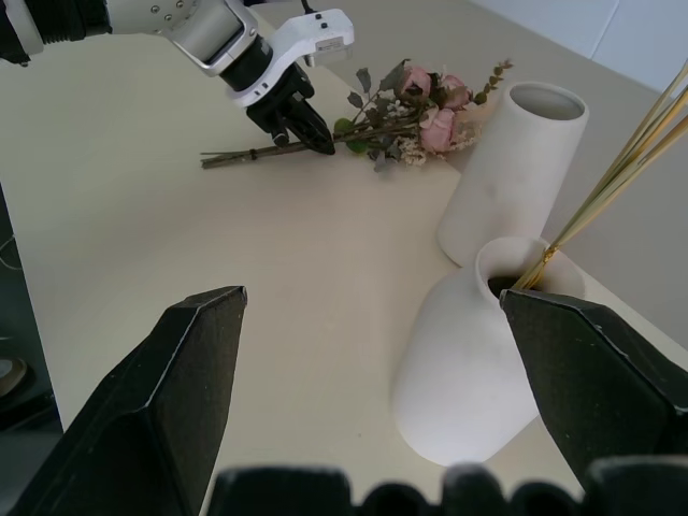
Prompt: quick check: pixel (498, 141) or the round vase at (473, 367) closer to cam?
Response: the round vase at (473, 367)

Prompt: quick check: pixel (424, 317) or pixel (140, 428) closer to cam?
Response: pixel (140, 428)

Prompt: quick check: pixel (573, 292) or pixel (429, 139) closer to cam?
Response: pixel (573, 292)

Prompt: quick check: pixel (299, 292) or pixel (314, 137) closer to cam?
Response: pixel (299, 292)

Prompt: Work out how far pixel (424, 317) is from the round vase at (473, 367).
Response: 3.9 centimetres

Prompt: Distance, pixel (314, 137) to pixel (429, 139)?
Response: 12.0 centimetres

